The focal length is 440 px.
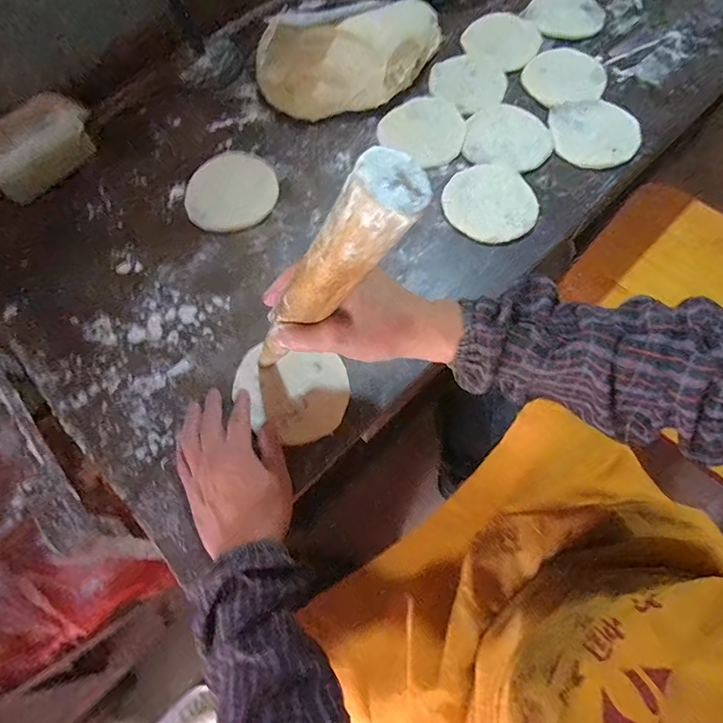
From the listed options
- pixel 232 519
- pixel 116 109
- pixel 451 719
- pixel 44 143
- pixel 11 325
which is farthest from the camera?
pixel 116 109

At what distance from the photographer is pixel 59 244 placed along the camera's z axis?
1.770 ft

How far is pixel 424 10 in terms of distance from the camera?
62.2 centimetres

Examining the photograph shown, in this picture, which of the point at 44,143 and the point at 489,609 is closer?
the point at 489,609

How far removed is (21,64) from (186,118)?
19.9 cm

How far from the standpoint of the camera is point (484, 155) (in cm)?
56.7

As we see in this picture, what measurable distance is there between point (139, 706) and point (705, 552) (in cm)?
116.3

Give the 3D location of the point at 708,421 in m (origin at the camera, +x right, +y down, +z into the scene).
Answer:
(0.226, 0.039, 0.289)

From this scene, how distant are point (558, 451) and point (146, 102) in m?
0.744

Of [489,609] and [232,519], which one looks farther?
[489,609]

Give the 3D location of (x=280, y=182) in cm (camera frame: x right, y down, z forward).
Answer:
(-10.2, -22.5, 55.9)

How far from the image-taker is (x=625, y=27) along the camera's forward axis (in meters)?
0.662

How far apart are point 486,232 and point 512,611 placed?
1.351 feet

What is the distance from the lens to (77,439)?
45.2cm

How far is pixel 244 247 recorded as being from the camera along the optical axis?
1.750ft

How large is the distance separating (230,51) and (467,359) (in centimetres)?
61.6

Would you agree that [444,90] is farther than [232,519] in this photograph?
Yes

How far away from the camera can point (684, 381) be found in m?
0.275

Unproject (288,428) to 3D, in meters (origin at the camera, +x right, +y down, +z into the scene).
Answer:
(-0.072, 0.066, 0.437)

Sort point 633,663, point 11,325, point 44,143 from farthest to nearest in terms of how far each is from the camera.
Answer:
1. point 44,143
2. point 11,325
3. point 633,663

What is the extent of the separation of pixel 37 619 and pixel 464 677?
0.481 m

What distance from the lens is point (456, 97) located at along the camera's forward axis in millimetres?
602

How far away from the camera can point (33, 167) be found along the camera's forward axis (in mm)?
546
